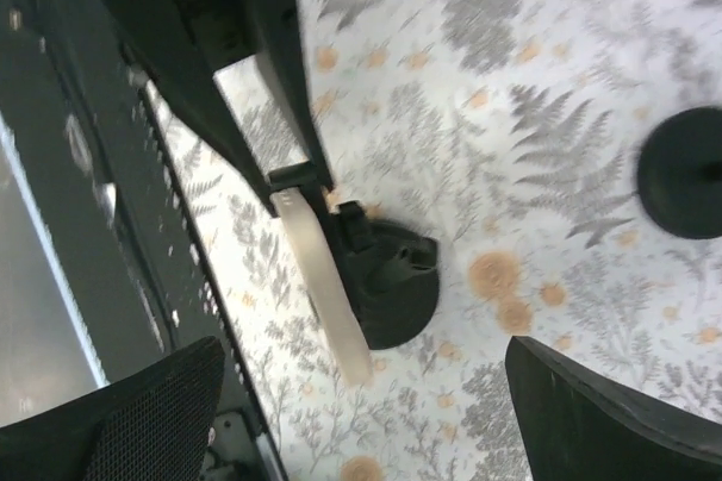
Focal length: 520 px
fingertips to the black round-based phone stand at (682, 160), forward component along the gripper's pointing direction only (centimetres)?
~27.6 centimetres.

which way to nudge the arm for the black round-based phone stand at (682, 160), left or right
Right.

